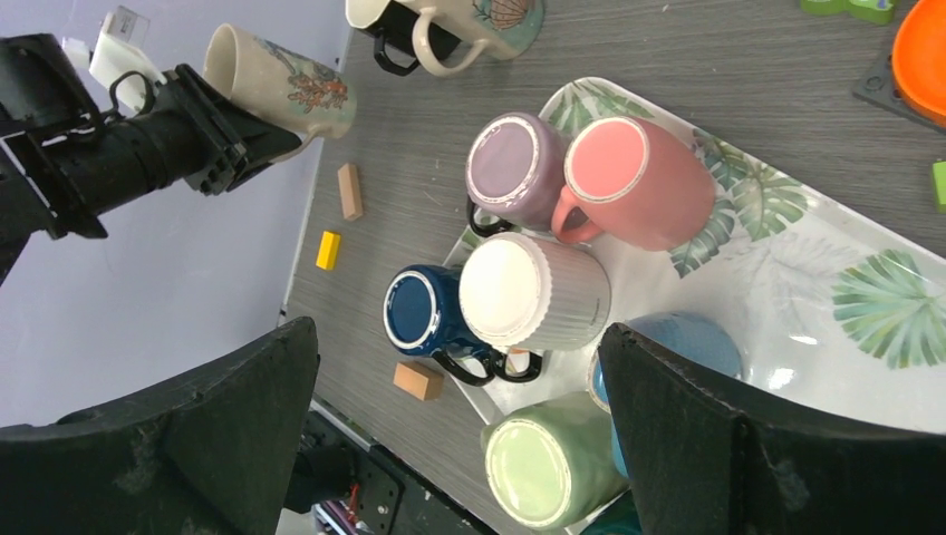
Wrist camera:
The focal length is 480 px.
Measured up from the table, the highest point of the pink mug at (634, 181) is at 0.110 m.
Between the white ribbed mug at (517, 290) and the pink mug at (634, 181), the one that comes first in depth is the pink mug.
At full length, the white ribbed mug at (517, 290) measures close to 0.121 m.
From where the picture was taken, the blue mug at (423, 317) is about 0.419 m away.
